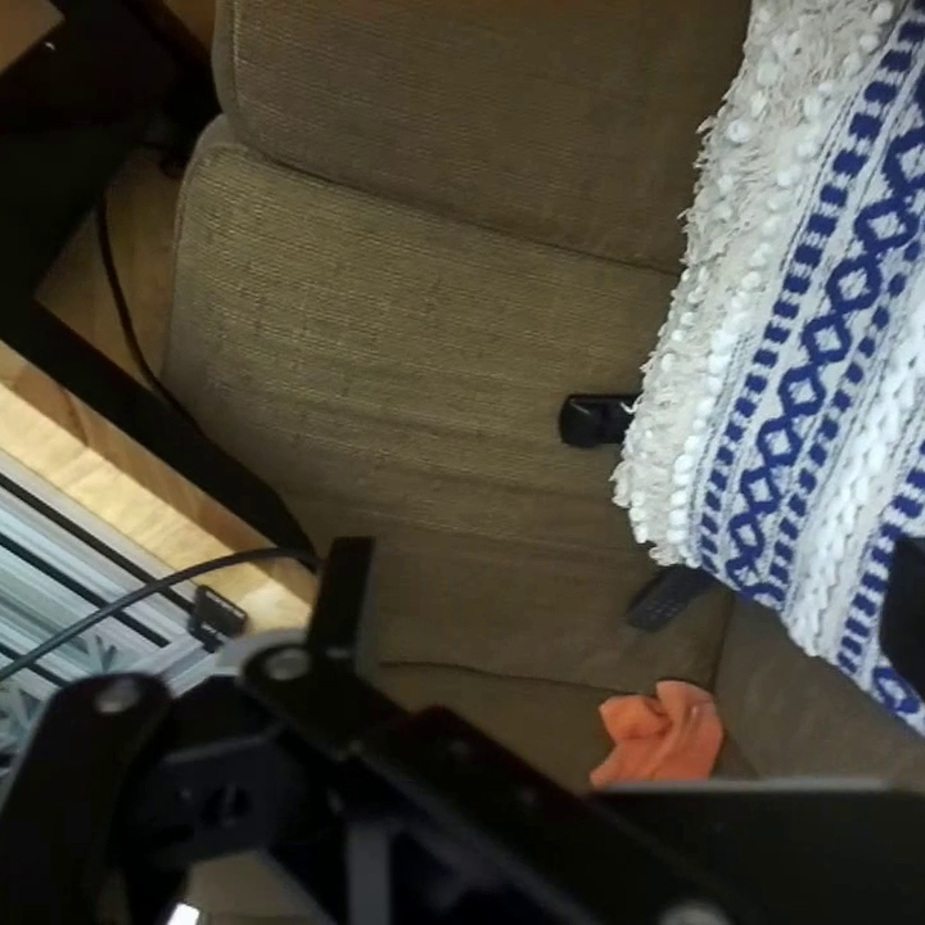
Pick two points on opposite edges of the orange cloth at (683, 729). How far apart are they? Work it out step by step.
Physical size ≈ 13.9 cm
Opposite edges: (609, 735), (723, 727)
Apparent size = √((723 - 609)² + (735 - 727)²) = 114 px
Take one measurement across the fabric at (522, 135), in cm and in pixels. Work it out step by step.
Physical size ≈ 33.5 cm
Opposite edges: (240, 135), (695, 135)
Apparent size = 695 - 240 = 455 px
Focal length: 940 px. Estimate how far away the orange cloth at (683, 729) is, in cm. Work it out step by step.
Distance = focal length × physical size / apparent size = 940 × 13.9 / 114 = 114.6 cm
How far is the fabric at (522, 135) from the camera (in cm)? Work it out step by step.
Distance = focal length × physical size / apparent size = 940 × 33.5 / 455 = 69.2 cm
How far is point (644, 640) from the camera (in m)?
1.080
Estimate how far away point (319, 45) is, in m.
0.644
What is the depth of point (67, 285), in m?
0.862
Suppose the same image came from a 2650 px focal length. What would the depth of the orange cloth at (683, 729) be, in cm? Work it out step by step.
Distance = focal length × physical size / apparent size = 2650 × 13.9 / 114 = 323.1 cm
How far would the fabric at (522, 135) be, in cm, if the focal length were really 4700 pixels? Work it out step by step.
Distance = focal length × physical size / apparent size = 4700 × 33.5 / 455 = 346.0 cm
